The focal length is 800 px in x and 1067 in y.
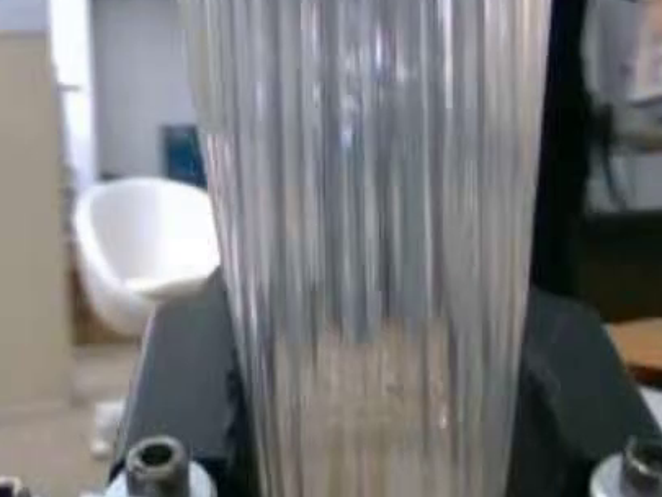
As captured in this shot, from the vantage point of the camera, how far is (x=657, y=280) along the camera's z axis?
1.675 metres

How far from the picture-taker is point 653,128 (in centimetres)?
299.4

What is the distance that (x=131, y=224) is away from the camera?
2.946 m

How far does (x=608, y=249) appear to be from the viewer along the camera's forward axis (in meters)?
1.791

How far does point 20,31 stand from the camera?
3.706 meters

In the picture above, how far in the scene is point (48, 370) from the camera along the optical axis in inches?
141.98
